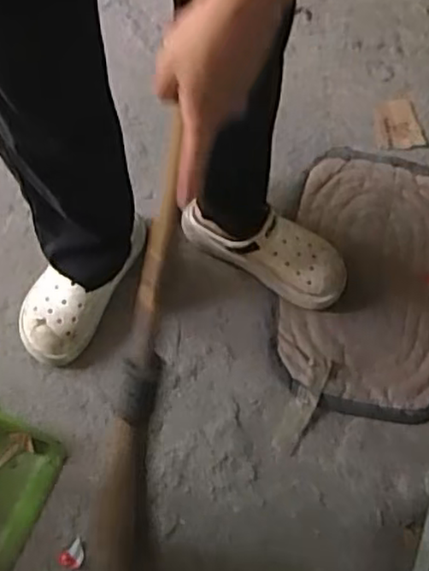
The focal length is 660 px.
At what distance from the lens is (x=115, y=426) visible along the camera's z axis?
39.88 inches

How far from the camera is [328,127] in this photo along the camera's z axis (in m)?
1.288

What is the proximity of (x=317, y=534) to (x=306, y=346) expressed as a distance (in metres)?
0.298

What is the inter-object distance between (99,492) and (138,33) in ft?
2.858

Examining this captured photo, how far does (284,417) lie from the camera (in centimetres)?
104.6

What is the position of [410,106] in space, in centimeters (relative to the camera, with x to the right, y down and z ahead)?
(36.0, -32.8, 131.6)

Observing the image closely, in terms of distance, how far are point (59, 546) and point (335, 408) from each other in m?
0.484

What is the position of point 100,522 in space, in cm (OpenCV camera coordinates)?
(-16.7, 35.0, 93.6)

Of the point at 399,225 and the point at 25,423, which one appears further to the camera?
the point at 399,225

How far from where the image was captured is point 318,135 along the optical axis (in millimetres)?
1280

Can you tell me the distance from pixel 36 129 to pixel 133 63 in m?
0.605

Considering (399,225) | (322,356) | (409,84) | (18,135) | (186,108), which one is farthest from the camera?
(409,84)

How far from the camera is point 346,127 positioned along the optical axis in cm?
128.7

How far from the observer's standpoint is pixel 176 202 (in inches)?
23.09

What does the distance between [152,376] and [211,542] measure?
15.34 inches

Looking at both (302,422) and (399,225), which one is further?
(399,225)

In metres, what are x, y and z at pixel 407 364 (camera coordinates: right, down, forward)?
(0.312, 0.130, 1.106)

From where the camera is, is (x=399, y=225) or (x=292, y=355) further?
(x=399, y=225)

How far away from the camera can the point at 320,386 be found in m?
1.069

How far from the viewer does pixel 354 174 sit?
4.032ft

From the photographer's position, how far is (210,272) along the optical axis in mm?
1133

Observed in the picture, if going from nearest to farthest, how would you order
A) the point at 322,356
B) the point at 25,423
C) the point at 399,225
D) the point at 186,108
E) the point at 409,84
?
1. the point at 186,108
2. the point at 25,423
3. the point at 322,356
4. the point at 399,225
5. the point at 409,84

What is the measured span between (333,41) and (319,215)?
383 millimetres
